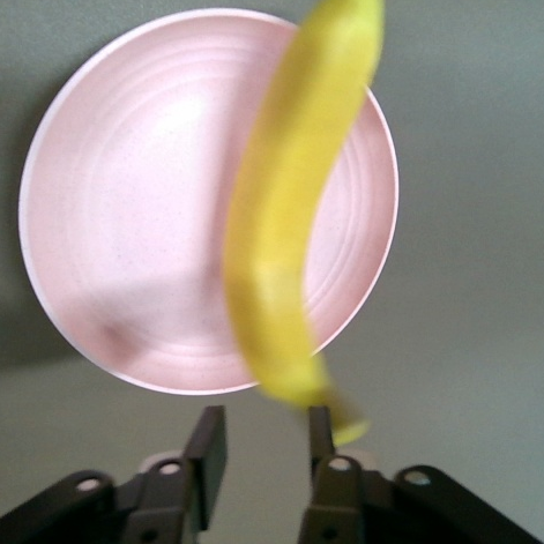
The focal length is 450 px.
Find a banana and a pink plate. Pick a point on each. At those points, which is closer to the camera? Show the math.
Banana: at (318, 90), depth ≈ 16.2 cm
Pink plate: at (138, 144), depth ≈ 20.7 cm
Compare the depths: 16.2 < 20.7
Answer: banana
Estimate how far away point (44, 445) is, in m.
0.25
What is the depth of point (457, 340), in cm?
38.3
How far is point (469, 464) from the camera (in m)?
0.47
